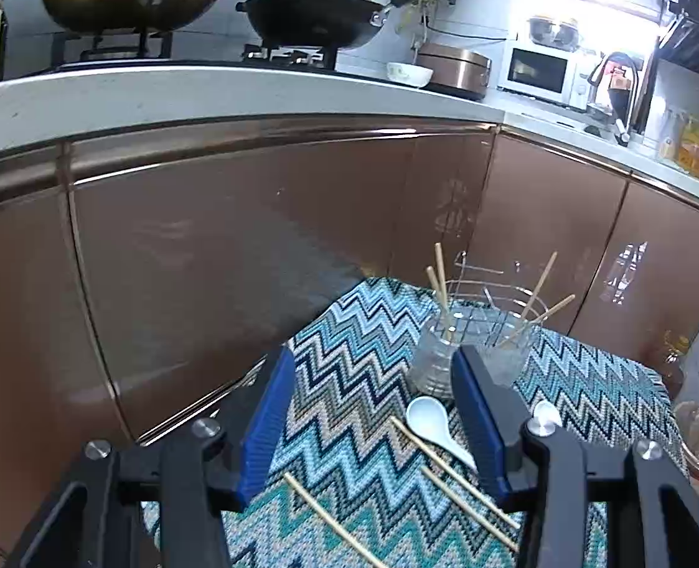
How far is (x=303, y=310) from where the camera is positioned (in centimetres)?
56.3

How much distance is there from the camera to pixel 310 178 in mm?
448

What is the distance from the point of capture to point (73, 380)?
0.902ft

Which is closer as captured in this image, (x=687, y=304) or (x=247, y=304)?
(x=247, y=304)

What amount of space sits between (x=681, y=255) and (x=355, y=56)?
1.317 metres

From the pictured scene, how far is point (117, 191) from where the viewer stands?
0.255 metres

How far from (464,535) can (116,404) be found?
36.4 cm

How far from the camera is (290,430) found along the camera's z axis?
38.8 cm

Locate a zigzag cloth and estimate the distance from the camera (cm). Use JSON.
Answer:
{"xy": [355, 463], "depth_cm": 36.2}

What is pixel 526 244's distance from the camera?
115.6 centimetres

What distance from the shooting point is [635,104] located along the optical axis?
1.092 m

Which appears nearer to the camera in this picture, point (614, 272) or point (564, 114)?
point (614, 272)

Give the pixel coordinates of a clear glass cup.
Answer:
[436,358]

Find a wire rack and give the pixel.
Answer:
(495, 308)

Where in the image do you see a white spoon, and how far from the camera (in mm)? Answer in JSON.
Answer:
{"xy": [429, 417], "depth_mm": 412}

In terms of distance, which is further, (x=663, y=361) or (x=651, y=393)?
(x=663, y=361)

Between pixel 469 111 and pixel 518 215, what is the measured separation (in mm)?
483

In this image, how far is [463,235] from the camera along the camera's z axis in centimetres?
117.6

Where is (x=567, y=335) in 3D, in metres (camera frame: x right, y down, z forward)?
(0.754, 0.191, 1.168)

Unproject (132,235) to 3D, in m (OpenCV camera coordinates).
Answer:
(-0.183, -0.037, 0.284)

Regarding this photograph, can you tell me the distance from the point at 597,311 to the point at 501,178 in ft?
1.829
